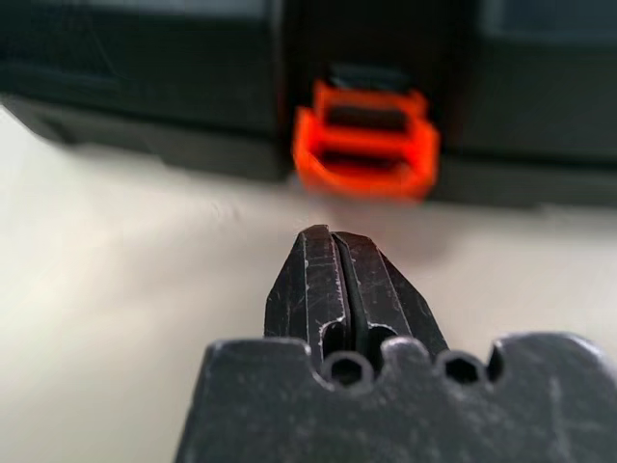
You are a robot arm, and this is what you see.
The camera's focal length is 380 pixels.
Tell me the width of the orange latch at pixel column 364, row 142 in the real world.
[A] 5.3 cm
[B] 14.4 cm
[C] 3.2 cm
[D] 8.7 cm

C

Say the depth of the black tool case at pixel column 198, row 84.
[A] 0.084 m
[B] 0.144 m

A

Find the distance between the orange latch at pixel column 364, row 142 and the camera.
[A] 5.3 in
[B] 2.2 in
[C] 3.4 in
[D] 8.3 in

C

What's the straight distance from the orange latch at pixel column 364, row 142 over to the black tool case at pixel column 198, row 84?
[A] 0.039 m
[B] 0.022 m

A

